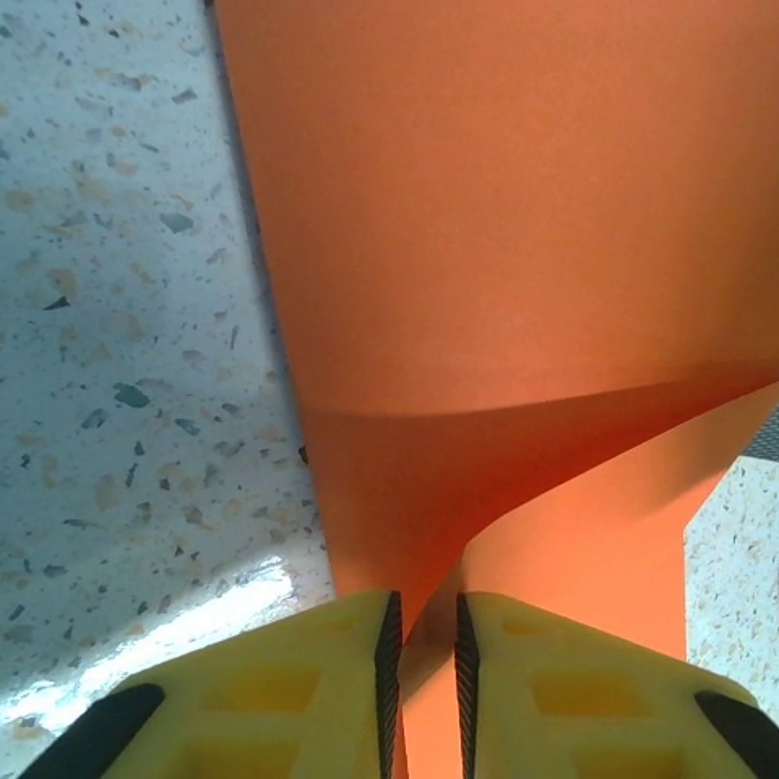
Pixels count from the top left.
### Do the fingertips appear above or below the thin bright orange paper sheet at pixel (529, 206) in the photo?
below

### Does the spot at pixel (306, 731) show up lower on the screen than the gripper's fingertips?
yes

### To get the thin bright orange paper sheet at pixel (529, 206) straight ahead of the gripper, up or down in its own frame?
up

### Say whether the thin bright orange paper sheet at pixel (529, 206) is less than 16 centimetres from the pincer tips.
yes

